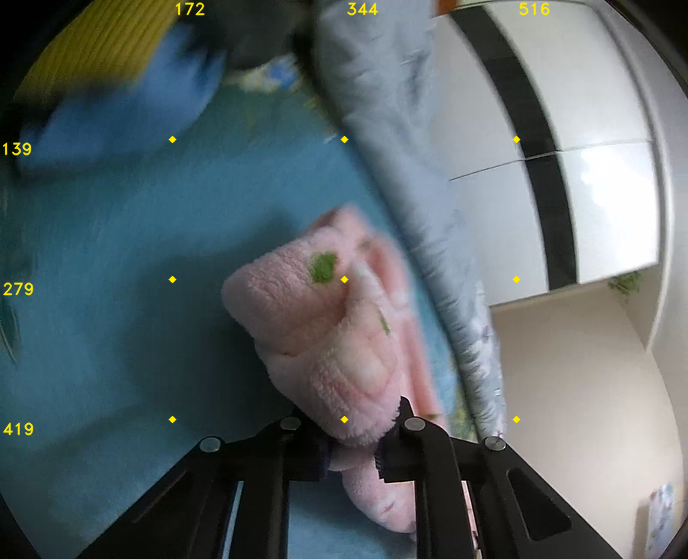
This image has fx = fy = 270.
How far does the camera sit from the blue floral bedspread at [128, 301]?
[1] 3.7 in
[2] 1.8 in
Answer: [1] 3.7 in
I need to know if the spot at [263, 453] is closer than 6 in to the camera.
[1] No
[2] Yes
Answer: [2] Yes
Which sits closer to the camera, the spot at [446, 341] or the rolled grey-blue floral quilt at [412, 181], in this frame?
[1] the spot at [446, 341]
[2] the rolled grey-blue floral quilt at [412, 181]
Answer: [2] the rolled grey-blue floral quilt at [412, 181]
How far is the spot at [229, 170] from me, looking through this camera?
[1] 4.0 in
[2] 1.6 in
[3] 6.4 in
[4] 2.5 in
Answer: [3] 6.4 in
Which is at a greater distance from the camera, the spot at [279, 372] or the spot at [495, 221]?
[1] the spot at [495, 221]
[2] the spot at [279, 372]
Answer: [1] the spot at [495, 221]
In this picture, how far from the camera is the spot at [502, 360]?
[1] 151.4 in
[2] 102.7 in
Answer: [2] 102.7 in
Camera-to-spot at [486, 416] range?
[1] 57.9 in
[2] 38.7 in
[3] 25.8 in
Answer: [3] 25.8 in
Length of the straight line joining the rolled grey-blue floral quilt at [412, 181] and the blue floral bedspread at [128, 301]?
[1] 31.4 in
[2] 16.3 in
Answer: [2] 16.3 in
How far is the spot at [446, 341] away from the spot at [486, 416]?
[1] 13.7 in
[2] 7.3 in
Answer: [1] 13.7 in
